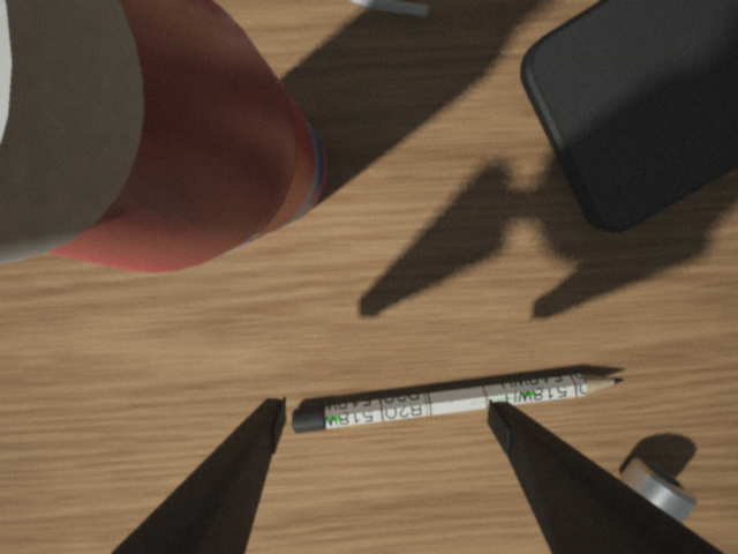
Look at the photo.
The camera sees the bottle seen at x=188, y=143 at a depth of 42 mm.
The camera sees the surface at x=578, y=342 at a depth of 168 mm.
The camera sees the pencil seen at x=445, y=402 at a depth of 162 mm.
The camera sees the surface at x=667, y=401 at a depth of 175 mm.
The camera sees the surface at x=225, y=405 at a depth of 169 mm.
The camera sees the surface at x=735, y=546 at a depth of 192 mm.
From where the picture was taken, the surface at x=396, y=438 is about 174 mm away.
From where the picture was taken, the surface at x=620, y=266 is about 162 mm away.
